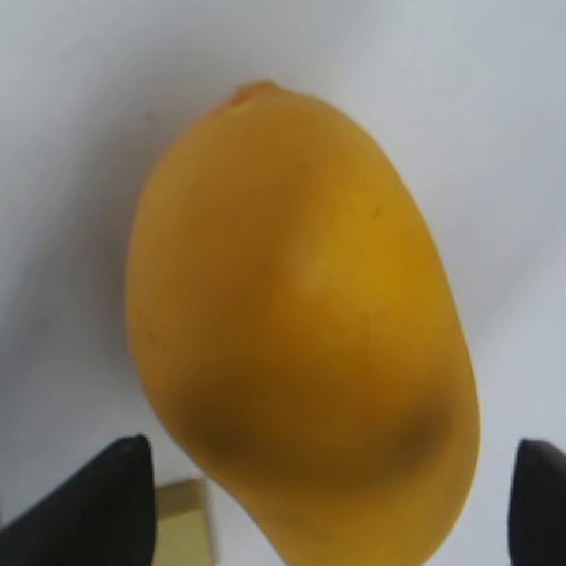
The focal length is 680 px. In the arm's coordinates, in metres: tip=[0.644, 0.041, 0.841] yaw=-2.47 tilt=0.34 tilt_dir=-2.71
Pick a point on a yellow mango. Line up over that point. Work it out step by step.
Yellow mango: pixel (303, 355)
Where the gripper would land: (322, 474)
Gap right in the image ≈ -0.004 m
Gap up in the image ≈ 0.026 m
Image right, in the arm's axes = (cos(yaw), sin(yaw)) = (cos(-2.47), sin(-2.47)) = (-0.783, -0.622)
Image up, in the arm's axes = (-sin(yaw), cos(yaw)) = (0.622, -0.783)
Move = gap right × image right + gap up × image up = -0.004 × (-0.783, -0.622) + 0.026 × (0.622, -0.783) = (0.019, -0.018) m
Goal = tip + move = (0.644, 0.041) + (0.019, -0.018) = (0.663, 0.023) m
Length of the move = √(0.019² + (-0.018)²) = 0.026 m
Lined up to begin with (within 0.02 m)? 0.026 ≥ 0.02, so no
